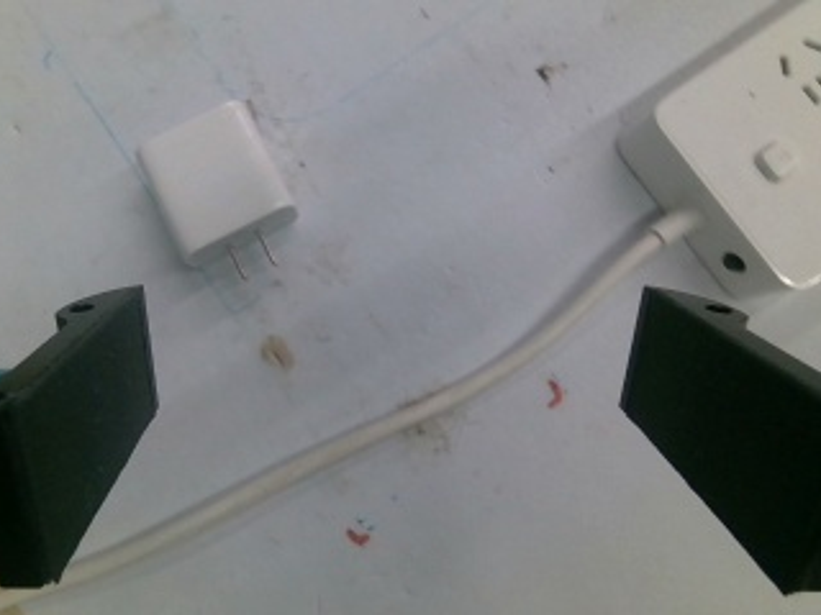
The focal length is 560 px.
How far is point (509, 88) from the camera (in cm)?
23.9
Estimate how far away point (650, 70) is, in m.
0.239
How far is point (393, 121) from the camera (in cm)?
23.8
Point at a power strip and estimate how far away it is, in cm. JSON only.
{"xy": [791, 142], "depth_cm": 20.4}
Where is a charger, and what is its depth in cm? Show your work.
Location: (216, 183)
Edges: (186, 121), (244, 244)
Size in the image = √((244 − 186)² + (244 − 121)²) = 136 px
Actual size ≈ 5.2 cm
Distance = focal length × actual size / size in the image = 560 × 5.2 / 136 = 21.4 cm
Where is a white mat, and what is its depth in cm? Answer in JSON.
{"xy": [411, 103], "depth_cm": 23.9}
